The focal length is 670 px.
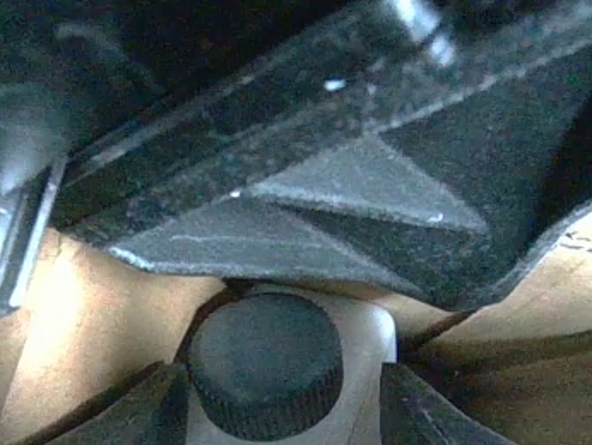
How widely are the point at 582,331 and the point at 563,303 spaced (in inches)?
0.40

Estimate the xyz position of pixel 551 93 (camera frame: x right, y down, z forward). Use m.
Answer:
(0.025, -0.013, 0.068)

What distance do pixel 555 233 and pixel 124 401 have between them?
0.07 metres

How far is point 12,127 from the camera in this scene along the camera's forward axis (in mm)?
47

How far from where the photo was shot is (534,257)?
0.10m

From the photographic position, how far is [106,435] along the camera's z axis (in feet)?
0.32

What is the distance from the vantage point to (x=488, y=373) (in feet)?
0.52

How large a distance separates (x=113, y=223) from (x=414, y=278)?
0.195 feet

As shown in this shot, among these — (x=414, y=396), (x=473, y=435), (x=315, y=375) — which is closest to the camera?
(x=473, y=435)

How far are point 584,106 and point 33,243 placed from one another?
2.16 inches

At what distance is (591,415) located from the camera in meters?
0.14

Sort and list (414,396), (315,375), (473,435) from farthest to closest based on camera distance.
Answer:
(315,375), (414,396), (473,435)

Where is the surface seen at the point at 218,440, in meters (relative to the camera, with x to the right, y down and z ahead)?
(-0.017, 0.046, 0.139)

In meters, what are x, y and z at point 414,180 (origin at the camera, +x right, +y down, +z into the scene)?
(0.014, -0.005, 0.081)

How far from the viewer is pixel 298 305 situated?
5.75 inches

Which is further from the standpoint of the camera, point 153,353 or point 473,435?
point 153,353

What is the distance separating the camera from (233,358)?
0.459ft

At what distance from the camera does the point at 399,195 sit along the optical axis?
3.09 inches

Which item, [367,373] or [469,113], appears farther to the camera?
[367,373]

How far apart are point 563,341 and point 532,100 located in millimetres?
86

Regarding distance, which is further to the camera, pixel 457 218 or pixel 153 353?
pixel 153 353

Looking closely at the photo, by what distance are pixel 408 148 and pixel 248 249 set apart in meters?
0.03

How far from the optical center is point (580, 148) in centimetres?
7.6
